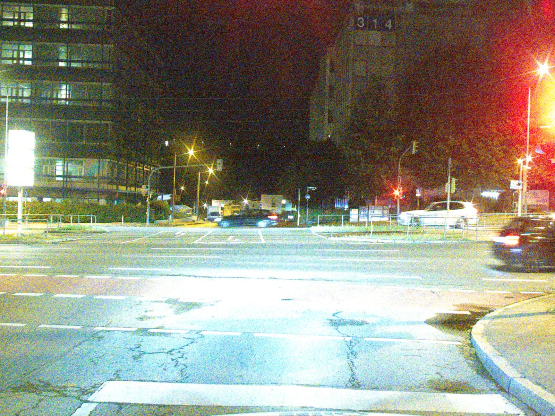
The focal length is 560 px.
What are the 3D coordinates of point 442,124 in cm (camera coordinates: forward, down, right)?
(5259, -752, 1566)

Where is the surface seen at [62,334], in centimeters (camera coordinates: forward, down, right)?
(676, 143, -255)

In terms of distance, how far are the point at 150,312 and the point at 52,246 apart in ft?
51.8

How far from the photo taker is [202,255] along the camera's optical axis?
17.8 m

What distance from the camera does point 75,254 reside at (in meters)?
18.2

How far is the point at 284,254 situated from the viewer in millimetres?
18451

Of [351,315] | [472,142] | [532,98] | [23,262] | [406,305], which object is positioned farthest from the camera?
[472,142]

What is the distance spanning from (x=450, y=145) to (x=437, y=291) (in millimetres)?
43353

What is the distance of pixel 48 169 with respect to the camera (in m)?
63.0

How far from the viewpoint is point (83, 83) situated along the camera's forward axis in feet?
195

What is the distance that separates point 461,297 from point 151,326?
229 inches

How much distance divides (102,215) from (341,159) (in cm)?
2479

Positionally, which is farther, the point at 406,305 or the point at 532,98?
the point at 532,98

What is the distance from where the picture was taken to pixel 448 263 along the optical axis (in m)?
16.3

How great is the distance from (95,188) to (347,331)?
56206 mm

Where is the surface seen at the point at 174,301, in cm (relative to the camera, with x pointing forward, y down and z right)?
(916, 145, -166)

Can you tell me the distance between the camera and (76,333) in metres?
6.84

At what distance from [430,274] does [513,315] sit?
5277 millimetres

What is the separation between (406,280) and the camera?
1266 centimetres

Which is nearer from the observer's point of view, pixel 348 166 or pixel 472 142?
pixel 472 142

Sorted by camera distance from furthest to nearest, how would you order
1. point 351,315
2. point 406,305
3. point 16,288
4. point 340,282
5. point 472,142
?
point 472,142 > point 340,282 > point 16,288 > point 406,305 > point 351,315

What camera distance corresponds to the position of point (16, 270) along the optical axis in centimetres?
1329
